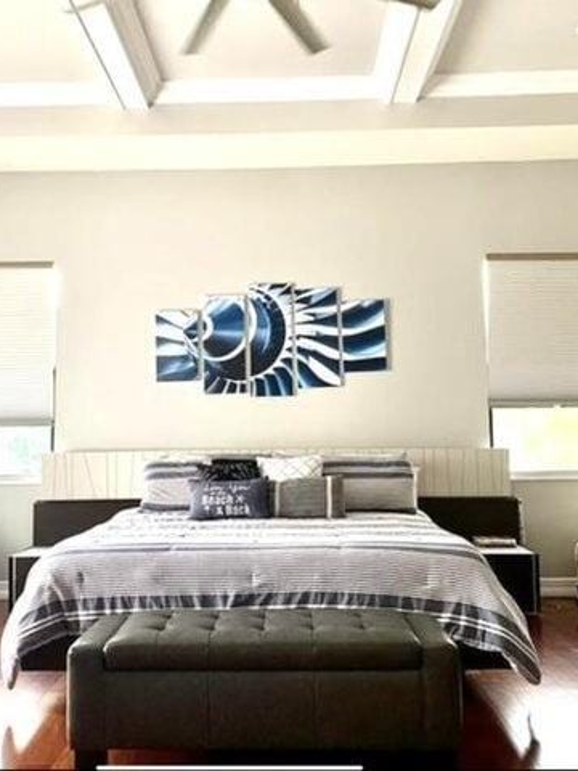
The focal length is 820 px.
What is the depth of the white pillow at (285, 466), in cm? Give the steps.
Edges: (260, 469), (322, 467)
Actual size ≈ 37.9 cm
Apparent size = √((322 - 260)² + (469 - 467)²) = 62 px
Distance = focal length × actual size / apparent size = 820 × 37.9 / 62 = 501.3 cm
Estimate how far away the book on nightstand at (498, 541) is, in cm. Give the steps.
Edges: (472, 542), (517, 542)
Actual size ≈ 27.9 cm
Apparent size = 517 - 472 = 45 px
Distance = focal length × actual size / apparent size = 820 × 27.9 / 45 = 508.4 cm
